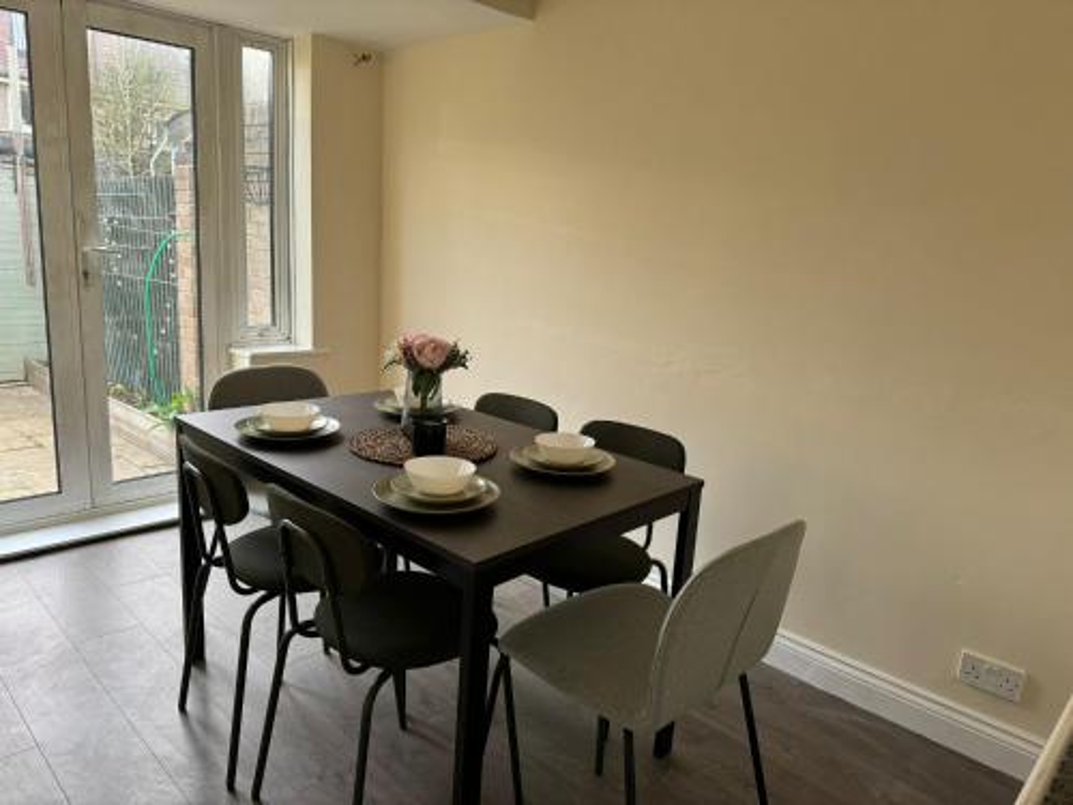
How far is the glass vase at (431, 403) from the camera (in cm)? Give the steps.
Edge pixels: (408, 372), (408, 428)
Physical size ≈ 15.4 cm
Apparent size = 428 - 372 = 56 px
Focal length ≈ 780 px
Distance = focal length * physical size / apparent size = 780 * 15.4 / 56 = 214.5 cm
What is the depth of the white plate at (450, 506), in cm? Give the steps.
Edge pixels: (372, 492), (500, 495)
Physical size ≈ 27.9 cm
Apparent size = sqrt((500 - 372)^2 + (495 - 492)^2) = 128 px
Distance = focal length * physical size / apparent size = 780 * 27.9 / 128 = 170.0 cm
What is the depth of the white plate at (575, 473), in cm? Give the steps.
Edge pixels: (511, 461), (615, 465)
Physical size ≈ 26.8 cm
Apparent size = sqrt((615 - 511)^2 + (465 - 461)^2) = 104 px
Distance = focal length * physical size / apparent size = 780 * 26.8 / 104 = 201.0 cm
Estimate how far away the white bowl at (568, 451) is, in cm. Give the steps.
Edge pixels: (534, 448), (596, 451)
Physical size ≈ 15.9 cm
Apparent size = sqrt((596 - 534)^2 + (451 - 448)^2) = 62 px
Distance = focal length * physical size / apparent size = 780 * 15.9 / 62 = 200.0 cm
